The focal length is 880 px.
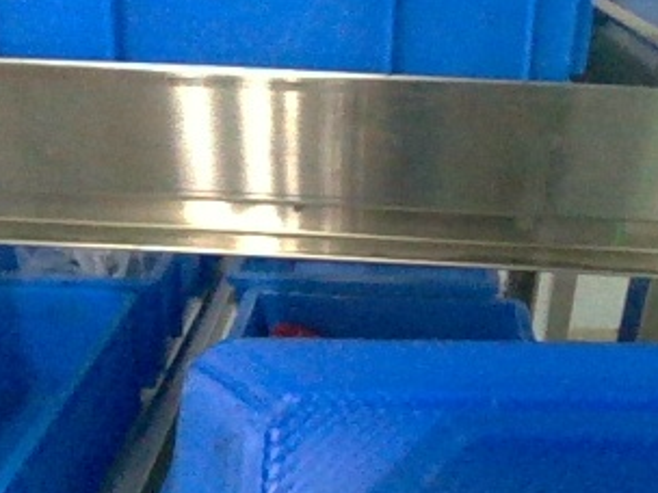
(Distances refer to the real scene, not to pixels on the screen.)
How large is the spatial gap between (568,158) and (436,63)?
3.17 inches

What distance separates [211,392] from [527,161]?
1.216ft

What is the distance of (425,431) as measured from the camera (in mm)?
74

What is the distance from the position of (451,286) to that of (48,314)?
0.503 m

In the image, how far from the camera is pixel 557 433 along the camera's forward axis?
0.239ft

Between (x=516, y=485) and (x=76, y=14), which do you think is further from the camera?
(x=76, y=14)

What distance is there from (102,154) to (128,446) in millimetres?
696

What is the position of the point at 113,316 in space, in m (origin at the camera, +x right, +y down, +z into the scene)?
(-0.258, 0.086, 1.078)

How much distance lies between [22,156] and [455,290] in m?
0.728

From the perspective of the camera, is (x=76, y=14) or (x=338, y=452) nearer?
(x=338, y=452)

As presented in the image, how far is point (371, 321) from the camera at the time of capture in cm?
110.2

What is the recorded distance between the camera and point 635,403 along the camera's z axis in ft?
0.244

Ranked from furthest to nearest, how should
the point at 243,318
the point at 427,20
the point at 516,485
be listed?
1. the point at 243,318
2. the point at 427,20
3. the point at 516,485

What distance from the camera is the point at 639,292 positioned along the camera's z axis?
2.115 feet

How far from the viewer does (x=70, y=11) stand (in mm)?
435

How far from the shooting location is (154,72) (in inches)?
16.69

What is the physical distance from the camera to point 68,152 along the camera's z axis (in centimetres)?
44.9

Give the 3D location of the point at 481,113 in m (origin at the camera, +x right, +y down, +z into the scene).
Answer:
(0.074, -0.064, 0.422)

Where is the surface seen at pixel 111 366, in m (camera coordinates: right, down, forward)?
(-0.247, 0.138, 1.022)

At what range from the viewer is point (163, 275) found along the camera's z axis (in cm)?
117.8

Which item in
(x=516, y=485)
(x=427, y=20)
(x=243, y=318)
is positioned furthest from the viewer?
(x=243, y=318)

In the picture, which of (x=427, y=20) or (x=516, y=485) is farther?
(x=427, y=20)

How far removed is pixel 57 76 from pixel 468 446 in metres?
0.397
